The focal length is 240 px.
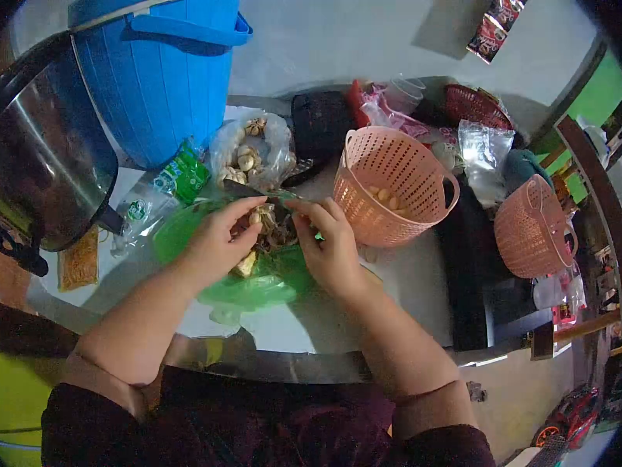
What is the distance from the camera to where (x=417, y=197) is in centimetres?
40.9

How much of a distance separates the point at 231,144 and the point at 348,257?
0.918 feet

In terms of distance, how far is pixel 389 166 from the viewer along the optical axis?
16.86 inches

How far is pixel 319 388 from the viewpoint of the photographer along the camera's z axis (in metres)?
0.276

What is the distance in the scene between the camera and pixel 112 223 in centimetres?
29.1

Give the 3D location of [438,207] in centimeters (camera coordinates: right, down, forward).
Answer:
(20.8, -4.4, 35.0)

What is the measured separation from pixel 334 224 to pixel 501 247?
1.075 feet

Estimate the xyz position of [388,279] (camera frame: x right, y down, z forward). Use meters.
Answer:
(0.134, 0.077, 0.390)

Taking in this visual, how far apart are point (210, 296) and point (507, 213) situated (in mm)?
501

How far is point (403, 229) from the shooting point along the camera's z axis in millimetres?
303

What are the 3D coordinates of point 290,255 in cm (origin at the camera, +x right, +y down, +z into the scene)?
(-3.0, 3.2, 34.6)

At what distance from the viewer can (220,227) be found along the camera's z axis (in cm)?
26.3

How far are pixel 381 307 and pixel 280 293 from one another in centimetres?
13.3

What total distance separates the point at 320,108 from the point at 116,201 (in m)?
0.449

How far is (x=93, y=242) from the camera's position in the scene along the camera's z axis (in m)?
0.271

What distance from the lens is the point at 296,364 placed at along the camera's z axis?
29.5 centimetres

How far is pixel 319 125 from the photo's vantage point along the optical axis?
0.458 m
